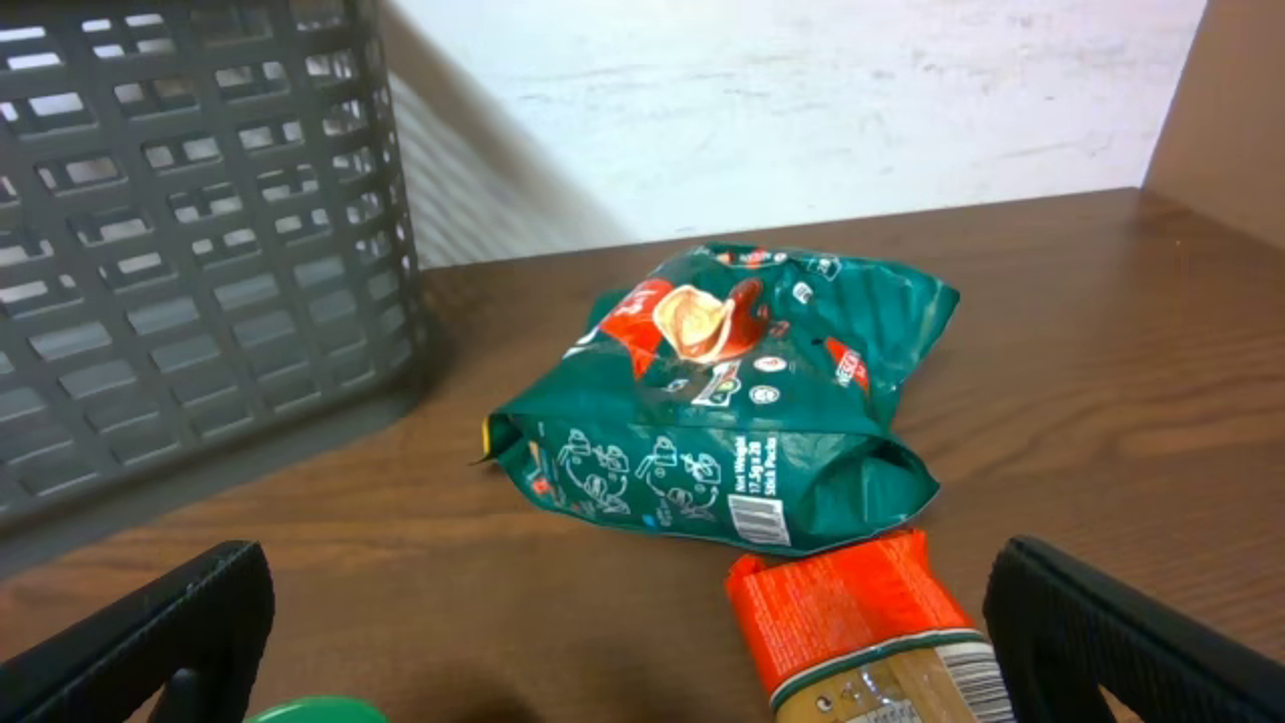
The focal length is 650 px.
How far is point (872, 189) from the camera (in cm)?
61.7
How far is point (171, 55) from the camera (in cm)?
26.2
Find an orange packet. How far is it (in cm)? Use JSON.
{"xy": [872, 653], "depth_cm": 22.9}
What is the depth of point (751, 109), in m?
0.566
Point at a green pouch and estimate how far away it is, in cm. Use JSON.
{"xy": [697, 430], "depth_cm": 27.6}
